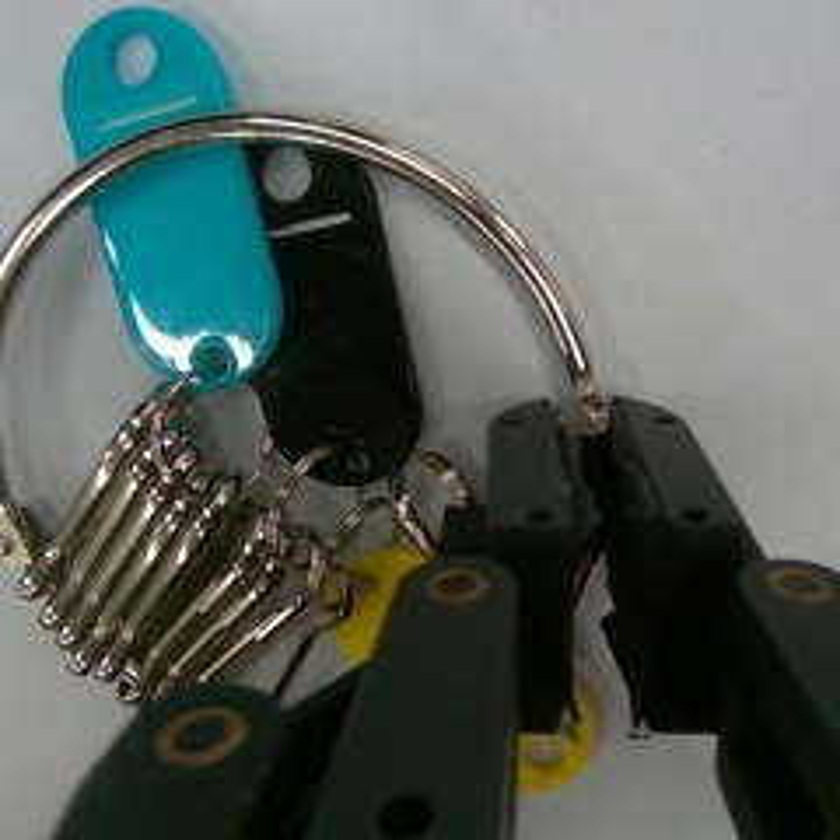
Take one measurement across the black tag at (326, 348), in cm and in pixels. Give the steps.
Physical size ≈ 3.9 cm
Edge pixels: (295, 201), (356, 485)
Size in pixels = √((356 − 295)² + (485 − 201)²) = 290 px
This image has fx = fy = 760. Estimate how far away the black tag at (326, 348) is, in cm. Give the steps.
Distance = focal length × physical size / size in pixels = 760 × 3.9 / 290 = 10.2 cm
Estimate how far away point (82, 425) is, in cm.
11.0
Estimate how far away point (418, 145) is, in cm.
9.9
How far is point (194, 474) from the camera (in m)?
0.10
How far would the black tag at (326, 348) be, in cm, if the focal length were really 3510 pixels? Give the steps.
Distance = focal length × physical size / size in pixels = 3510 × 3.9 / 290 = 47.2 cm
